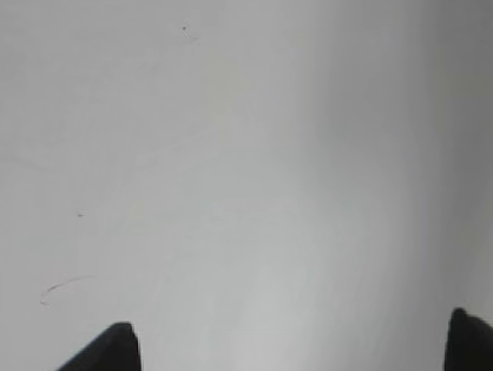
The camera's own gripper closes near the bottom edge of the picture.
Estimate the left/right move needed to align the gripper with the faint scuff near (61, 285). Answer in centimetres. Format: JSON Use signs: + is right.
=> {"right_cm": -13.1}
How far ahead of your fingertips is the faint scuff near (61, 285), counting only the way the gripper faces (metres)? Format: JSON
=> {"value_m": 0.202}
